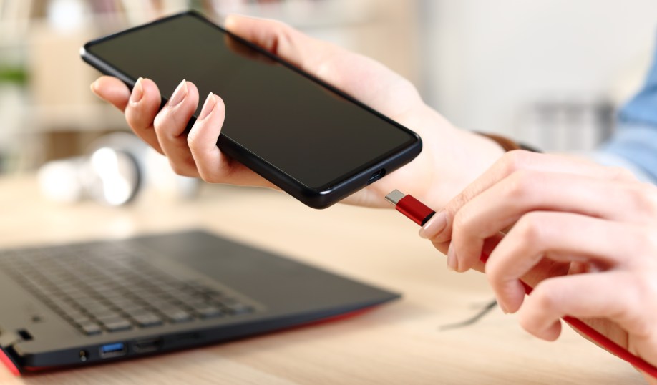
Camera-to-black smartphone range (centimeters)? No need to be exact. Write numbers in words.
fifty-four centimetres
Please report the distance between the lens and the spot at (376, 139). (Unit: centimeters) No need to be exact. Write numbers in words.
fifty-two centimetres
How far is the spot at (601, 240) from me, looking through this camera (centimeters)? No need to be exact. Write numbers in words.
forty centimetres
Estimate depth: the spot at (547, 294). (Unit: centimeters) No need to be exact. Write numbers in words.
forty centimetres
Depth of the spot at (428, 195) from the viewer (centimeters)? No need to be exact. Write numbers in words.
fifty-nine centimetres
